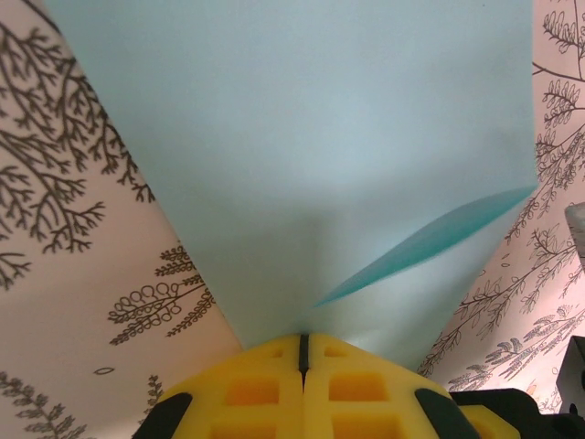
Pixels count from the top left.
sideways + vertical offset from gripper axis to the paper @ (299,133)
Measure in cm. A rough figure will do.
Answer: 0 to the left, 6 up
